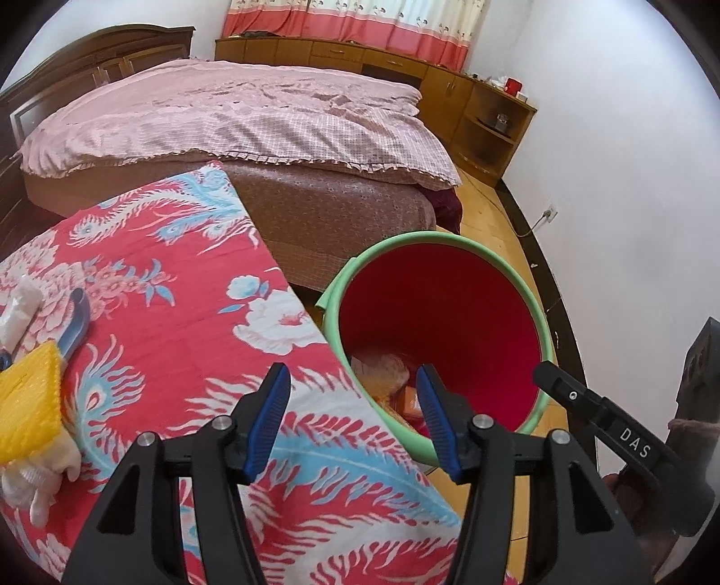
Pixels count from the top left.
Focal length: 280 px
Prompt: As seen in the photo, which lies farther from the camera: the spot at (462,140) or the spot at (552,168)?
Response: The spot at (462,140).

Prompt: I want to know how far the spot at (447,253) is from the camera.
Response: About 0.314 m.

Prompt: Find which of the spot at (260,445) and the spot at (581,262) lies farther from the camera.
Response: The spot at (581,262).

